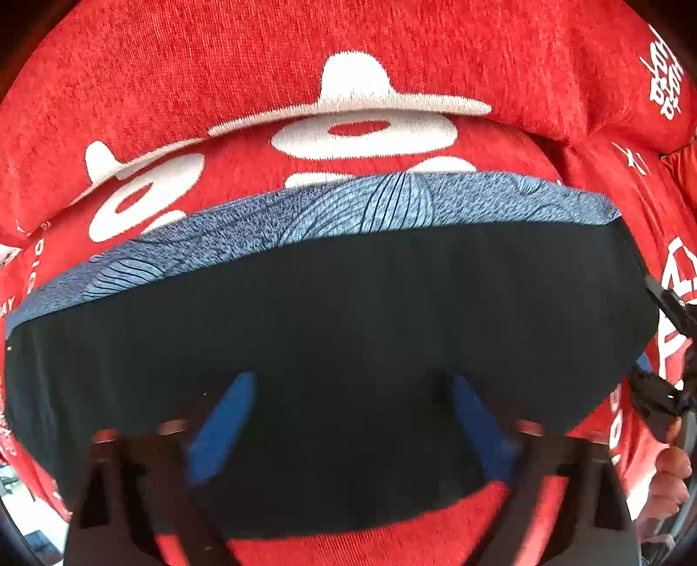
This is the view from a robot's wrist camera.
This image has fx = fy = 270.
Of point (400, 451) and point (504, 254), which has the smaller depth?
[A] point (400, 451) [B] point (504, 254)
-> A
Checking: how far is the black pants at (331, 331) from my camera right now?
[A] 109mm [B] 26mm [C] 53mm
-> A
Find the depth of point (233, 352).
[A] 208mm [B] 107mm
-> B
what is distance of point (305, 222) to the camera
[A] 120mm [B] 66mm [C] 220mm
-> A
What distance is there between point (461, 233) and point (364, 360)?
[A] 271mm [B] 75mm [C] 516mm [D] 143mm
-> B
